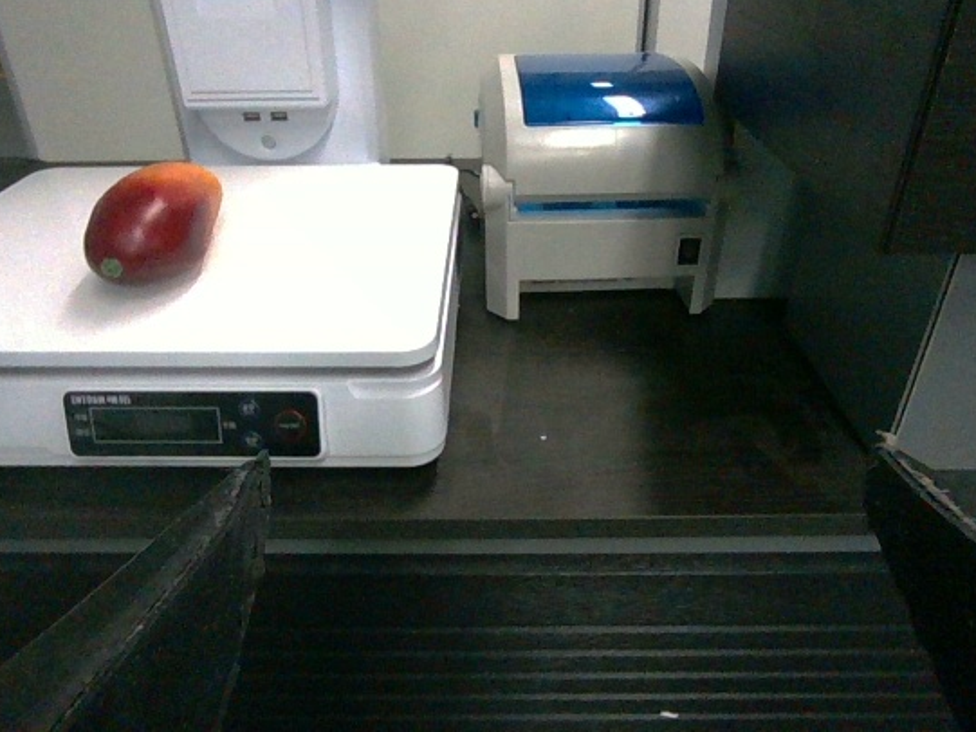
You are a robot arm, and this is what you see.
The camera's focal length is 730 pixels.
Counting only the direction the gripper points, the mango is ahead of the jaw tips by 11.2 inches.
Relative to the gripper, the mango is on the left.
